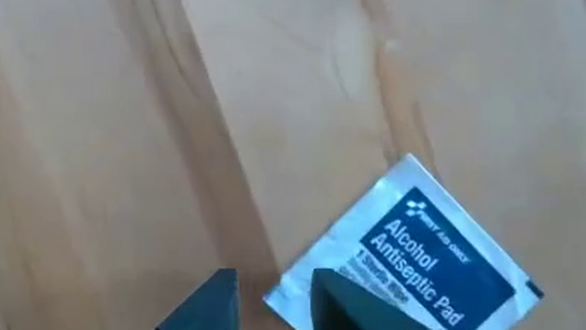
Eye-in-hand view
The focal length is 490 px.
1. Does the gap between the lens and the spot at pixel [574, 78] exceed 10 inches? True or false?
false
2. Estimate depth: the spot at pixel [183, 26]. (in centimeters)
11.2
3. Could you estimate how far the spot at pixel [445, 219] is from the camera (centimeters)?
12.2
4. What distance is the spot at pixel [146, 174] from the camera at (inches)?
4.4
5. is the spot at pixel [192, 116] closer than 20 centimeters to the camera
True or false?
true
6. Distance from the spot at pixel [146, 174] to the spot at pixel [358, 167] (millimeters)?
51
